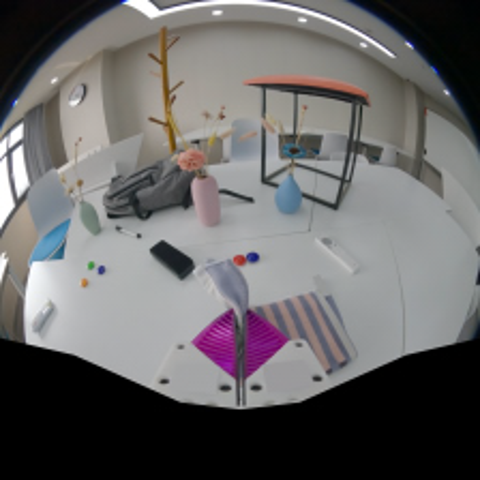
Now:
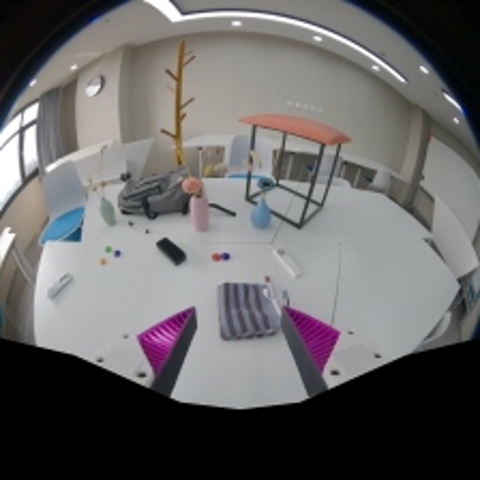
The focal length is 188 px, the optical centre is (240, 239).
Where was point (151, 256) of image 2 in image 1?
[145, 267]
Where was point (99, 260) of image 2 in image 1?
[81, 281]
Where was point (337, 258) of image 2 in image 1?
[387, 241]
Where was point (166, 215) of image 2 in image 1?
[161, 212]
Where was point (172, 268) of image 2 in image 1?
[175, 284]
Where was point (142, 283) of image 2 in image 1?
[135, 312]
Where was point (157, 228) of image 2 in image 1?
[151, 230]
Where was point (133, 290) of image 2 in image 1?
[124, 322]
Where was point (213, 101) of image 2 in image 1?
[203, 93]
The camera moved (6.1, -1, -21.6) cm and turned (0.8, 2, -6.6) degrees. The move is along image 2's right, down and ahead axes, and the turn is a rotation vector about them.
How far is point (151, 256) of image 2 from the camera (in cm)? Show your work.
Match in image 1: (145, 267)
Lens distortion: too large to triangulate
Depth by eye ≈ 65.6 cm
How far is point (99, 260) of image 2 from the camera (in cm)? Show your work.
Match in image 1: (81, 281)
Lens distortion: too large to triangulate
Depth by eye ≈ 59.3 cm
